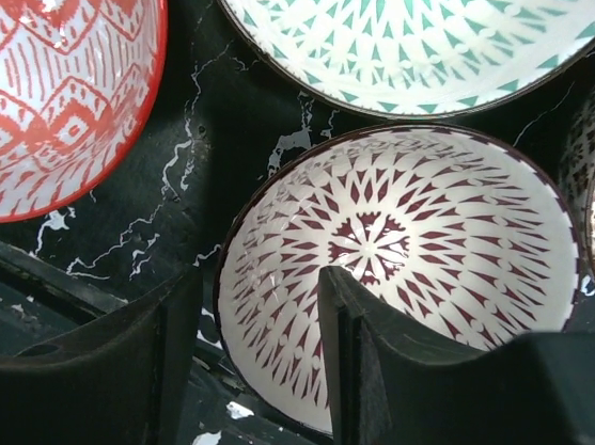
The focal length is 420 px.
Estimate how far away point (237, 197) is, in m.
0.180
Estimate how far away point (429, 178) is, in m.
0.152
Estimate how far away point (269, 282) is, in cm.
16.3
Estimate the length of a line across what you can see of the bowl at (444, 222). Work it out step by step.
Actual size ≈ 10.8 cm
Edges: (221, 334), (554, 186)
Size in pixels = √((554 − 221)² + (334 − 186)²) = 364 px
